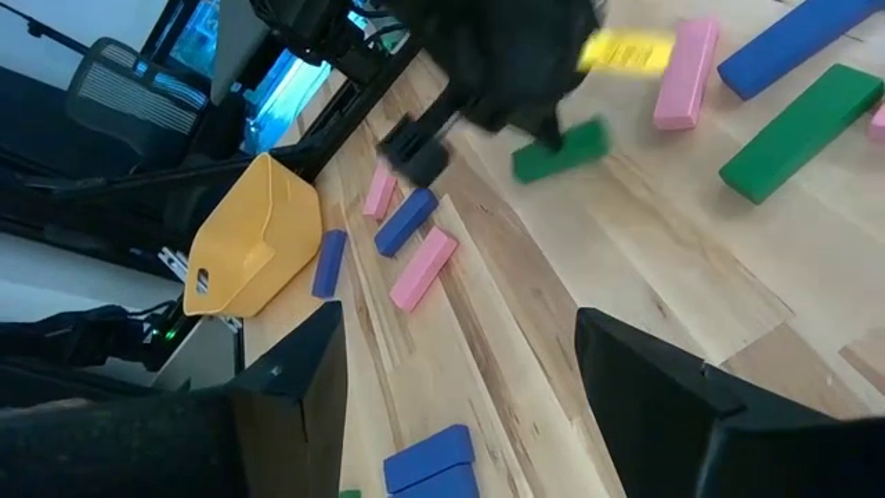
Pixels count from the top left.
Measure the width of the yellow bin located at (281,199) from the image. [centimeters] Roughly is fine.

21 cm

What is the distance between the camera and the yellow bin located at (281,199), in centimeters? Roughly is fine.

51 cm

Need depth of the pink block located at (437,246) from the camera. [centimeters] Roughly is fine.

38 cm

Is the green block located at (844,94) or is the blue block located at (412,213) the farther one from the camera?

The blue block

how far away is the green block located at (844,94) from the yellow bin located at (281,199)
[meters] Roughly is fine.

0.48 m

